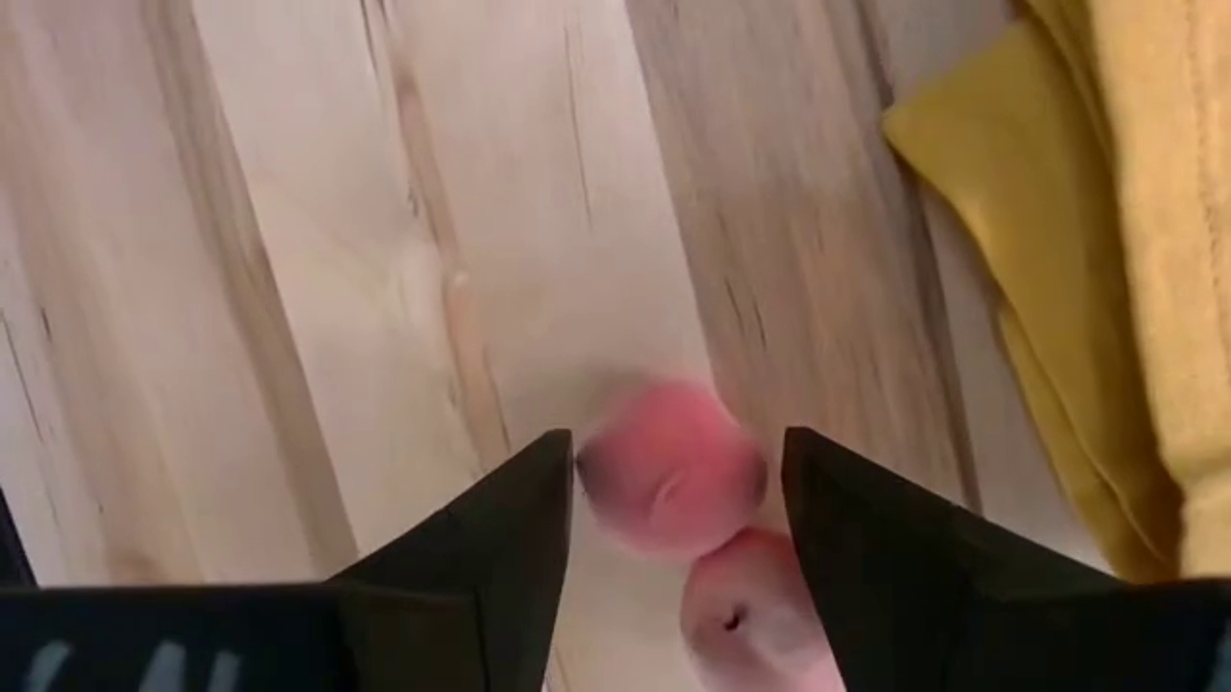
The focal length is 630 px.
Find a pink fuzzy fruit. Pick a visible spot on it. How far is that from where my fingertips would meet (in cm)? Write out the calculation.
Where the fingertips would meet: pixel (688, 455), depth ≈ 10.9 cm
Pink fuzzy fruit: pixel (668, 464), depth ≈ 11.2 cm
Ahead = object depth − fingertip depth = 11.2 − 10.9 = 0.3 cm
Right of the fingertips ≈ -0.3 cm
Down from the fingertips ≈ 0.2 cm
Distance = √(ahead² + right² + down²) = √(0.3² + (-0.3)² + 0.2²) = 0.5 cm
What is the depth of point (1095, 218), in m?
0.095
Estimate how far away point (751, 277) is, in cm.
12.0
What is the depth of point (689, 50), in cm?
11.5
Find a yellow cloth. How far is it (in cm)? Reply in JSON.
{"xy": [1003, 133], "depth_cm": 10.0}
